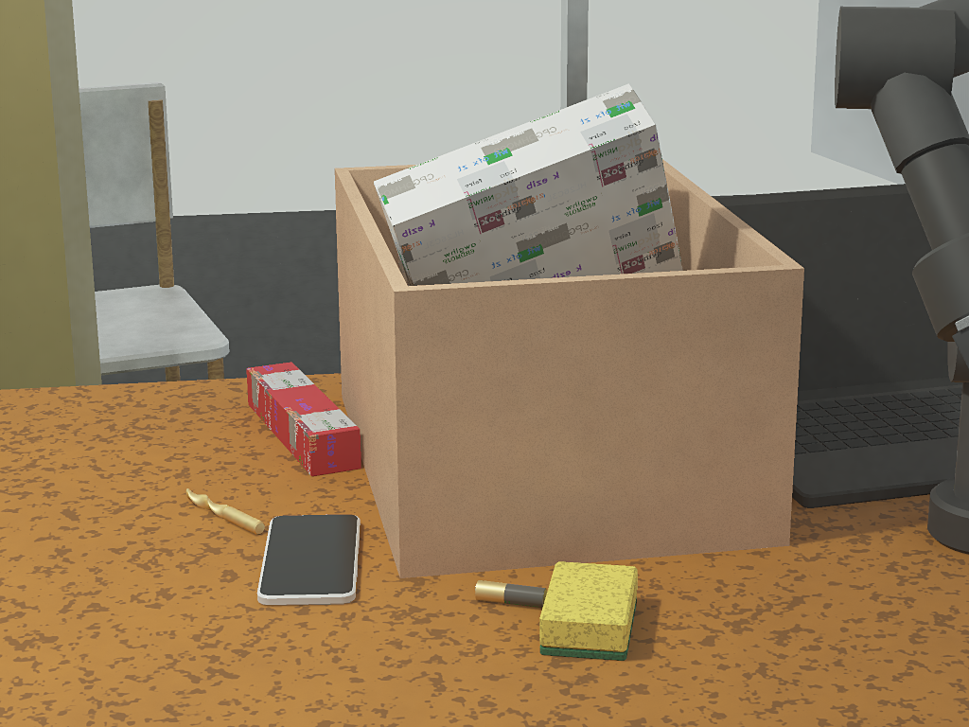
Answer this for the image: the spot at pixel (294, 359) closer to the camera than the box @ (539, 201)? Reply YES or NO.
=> NO
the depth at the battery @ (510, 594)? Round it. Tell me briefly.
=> It's 1.3 metres away.
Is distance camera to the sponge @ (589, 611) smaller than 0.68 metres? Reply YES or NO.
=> NO
